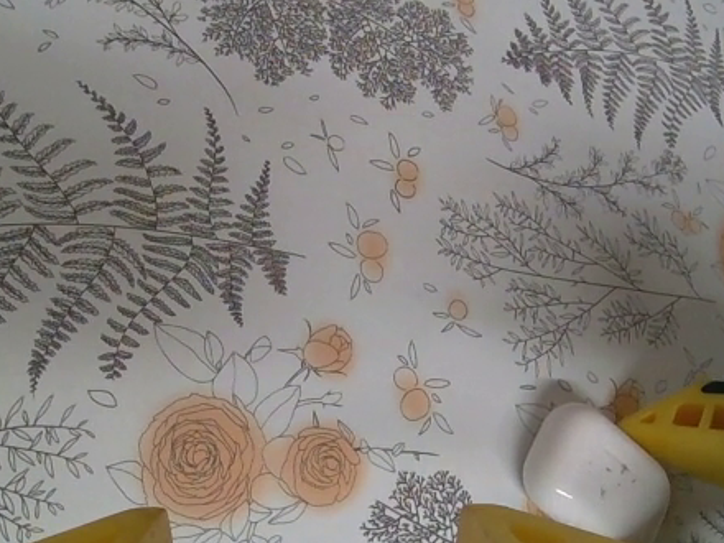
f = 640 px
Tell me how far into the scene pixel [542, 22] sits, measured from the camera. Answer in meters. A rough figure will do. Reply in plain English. Maybe 0.32 m.
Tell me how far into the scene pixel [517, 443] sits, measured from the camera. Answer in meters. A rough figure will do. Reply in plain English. Maybe 0.25 m.
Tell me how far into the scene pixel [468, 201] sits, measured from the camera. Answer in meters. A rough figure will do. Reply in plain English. Maybe 0.27 m.
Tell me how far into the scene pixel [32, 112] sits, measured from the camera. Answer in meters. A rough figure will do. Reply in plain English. Maybe 0.20 m.
